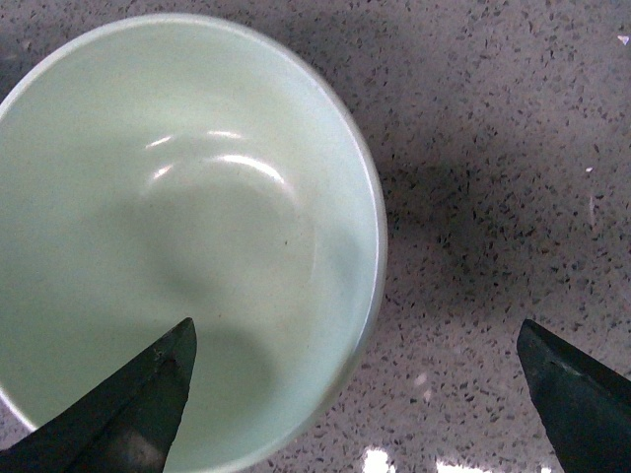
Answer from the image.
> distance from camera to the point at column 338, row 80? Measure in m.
0.159
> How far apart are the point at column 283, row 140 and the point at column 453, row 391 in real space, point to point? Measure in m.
0.115
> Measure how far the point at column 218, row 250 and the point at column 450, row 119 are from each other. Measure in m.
0.107
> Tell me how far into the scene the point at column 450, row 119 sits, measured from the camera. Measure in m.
0.152
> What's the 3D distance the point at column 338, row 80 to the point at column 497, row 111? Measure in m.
0.063
